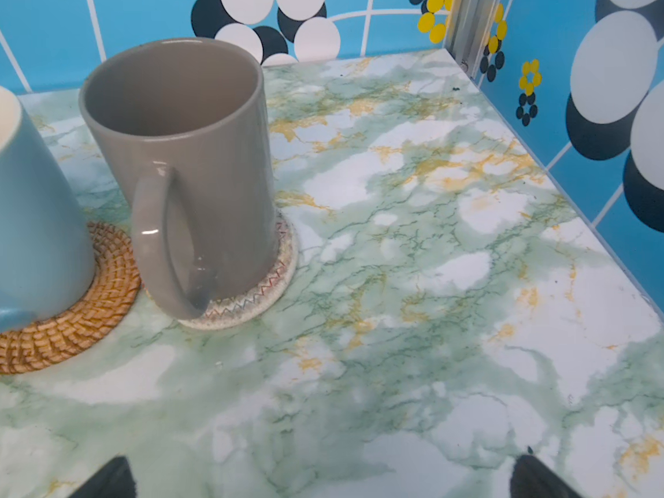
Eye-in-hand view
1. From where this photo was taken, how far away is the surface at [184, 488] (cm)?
18.2 centimeters
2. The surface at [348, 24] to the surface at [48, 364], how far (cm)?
42.4 centimeters
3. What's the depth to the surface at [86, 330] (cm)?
22.3 centimeters
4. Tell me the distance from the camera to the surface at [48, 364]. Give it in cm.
21.1 centimeters
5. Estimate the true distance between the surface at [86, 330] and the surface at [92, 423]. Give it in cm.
5.1 centimeters
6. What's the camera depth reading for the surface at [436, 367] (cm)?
22.3 centimeters
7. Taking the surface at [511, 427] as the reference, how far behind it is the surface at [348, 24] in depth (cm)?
24.6 centimeters
